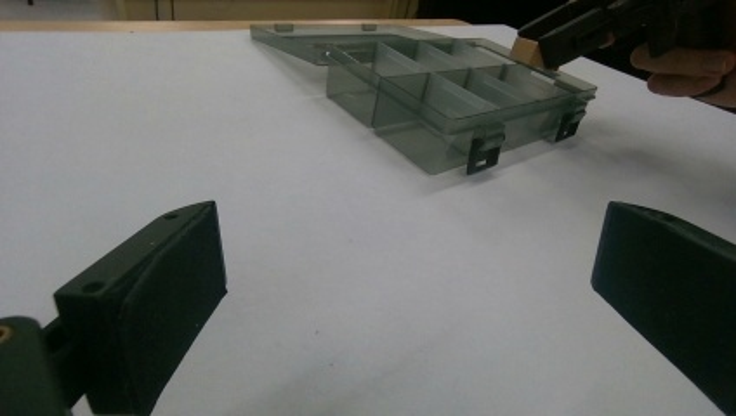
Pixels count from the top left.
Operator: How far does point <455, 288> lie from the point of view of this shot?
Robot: 6.8 in
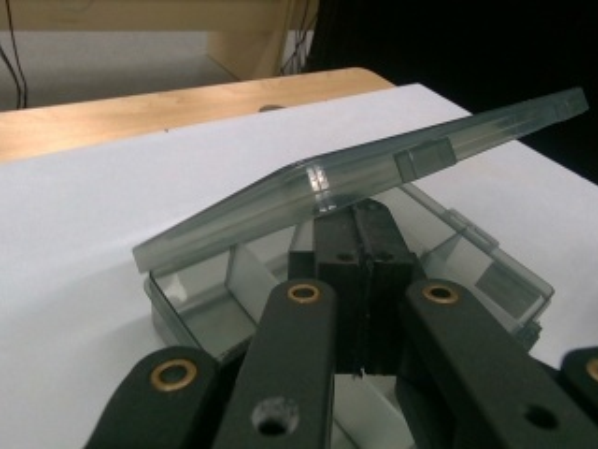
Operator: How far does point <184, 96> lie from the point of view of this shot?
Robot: 17.6 in
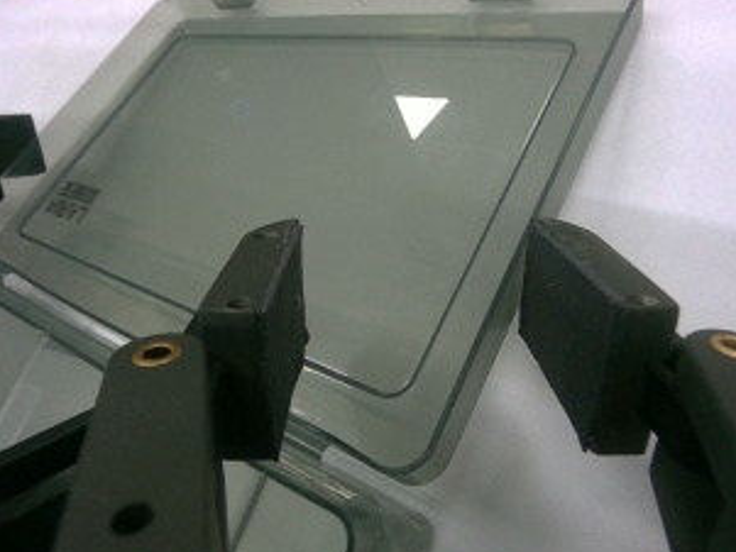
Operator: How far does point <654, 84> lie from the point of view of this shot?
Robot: 5.2 in
